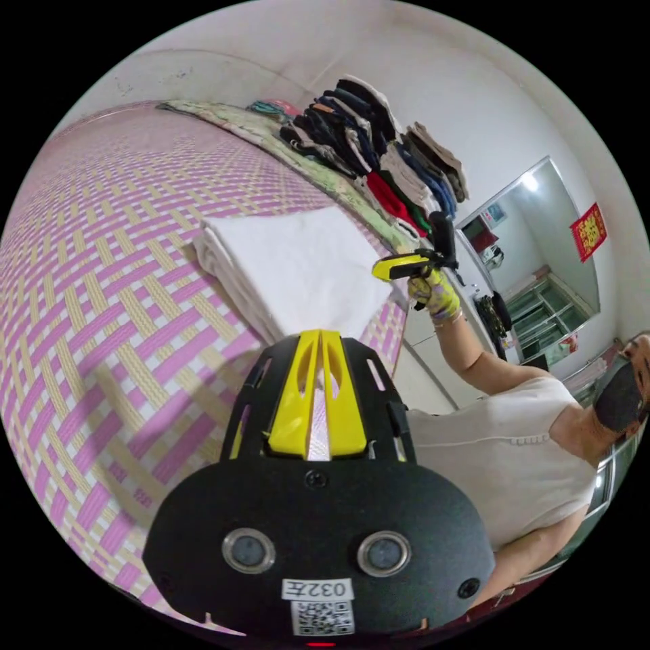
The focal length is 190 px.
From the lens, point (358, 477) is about 0.05 m away.
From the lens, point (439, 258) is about 0.30 m away.
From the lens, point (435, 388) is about 1.77 m away.
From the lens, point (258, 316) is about 0.18 m away.
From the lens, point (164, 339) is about 0.12 m away.
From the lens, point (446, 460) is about 0.25 m away.
